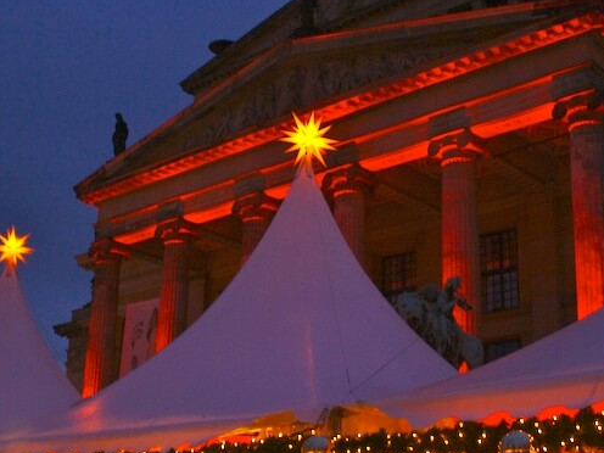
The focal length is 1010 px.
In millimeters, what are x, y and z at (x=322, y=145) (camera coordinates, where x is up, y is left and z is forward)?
(1039, -256, 12935)

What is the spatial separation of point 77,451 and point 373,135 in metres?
16.9

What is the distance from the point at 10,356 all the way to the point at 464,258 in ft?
34.3

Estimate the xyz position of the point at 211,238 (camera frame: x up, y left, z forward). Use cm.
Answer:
(-37, 287, 3184)

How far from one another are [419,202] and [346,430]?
67.4 feet

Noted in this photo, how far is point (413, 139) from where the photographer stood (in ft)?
82.4

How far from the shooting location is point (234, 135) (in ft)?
94.0

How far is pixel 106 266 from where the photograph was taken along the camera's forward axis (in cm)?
3259

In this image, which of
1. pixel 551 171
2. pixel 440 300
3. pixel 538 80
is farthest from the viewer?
pixel 551 171

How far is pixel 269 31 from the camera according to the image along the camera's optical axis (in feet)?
113

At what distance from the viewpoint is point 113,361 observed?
3196cm

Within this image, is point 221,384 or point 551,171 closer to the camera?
point 221,384

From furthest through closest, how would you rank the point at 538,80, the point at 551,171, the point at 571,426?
1. the point at 551,171
2. the point at 538,80
3. the point at 571,426

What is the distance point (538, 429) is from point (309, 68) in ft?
70.8

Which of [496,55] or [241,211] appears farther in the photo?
[241,211]

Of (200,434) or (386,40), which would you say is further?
(386,40)

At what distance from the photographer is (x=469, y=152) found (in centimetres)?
2380

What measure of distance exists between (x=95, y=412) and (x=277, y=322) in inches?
84.8

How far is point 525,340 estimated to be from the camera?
2661 cm

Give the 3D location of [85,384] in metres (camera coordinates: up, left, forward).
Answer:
(-4.88, 6.69, 31.09)

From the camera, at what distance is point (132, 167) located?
32.3m

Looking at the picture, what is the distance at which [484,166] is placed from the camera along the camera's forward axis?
88.7ft

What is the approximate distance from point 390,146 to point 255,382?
16.5 metres
